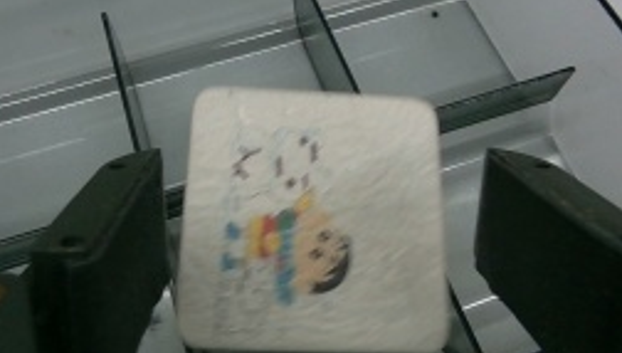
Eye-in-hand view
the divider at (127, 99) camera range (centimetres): 14.1
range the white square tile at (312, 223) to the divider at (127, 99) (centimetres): 7.5
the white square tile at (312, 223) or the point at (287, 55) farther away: point at (287, 55)
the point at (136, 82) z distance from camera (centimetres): 16.8
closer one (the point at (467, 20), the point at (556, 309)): point at (556, 309)
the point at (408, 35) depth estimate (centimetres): 18.2
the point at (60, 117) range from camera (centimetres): 16.1
